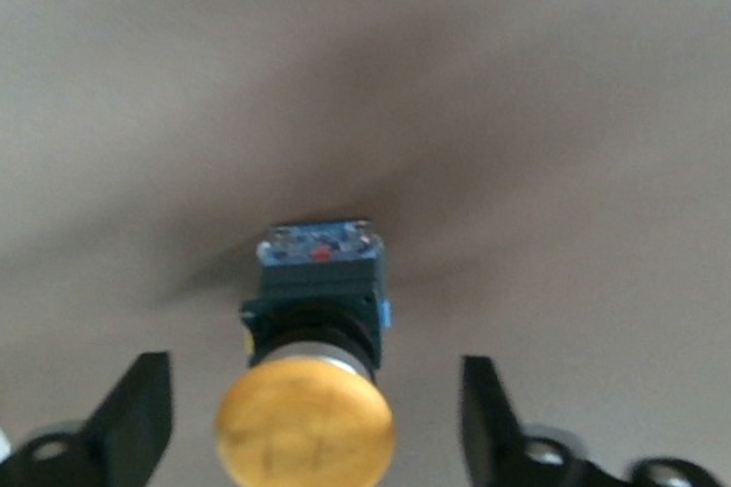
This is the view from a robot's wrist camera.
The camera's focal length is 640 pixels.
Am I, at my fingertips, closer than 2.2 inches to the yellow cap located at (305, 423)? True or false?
True
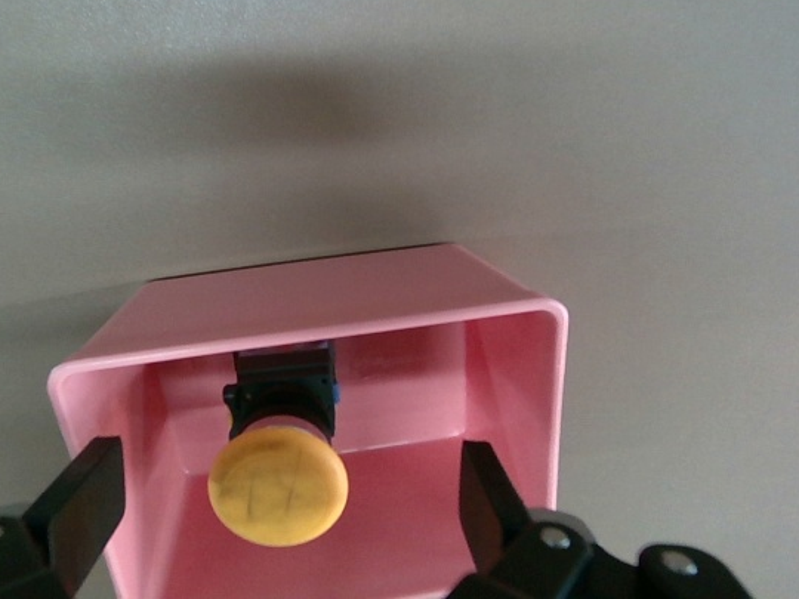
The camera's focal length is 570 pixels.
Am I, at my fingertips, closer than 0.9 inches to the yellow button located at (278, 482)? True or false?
True
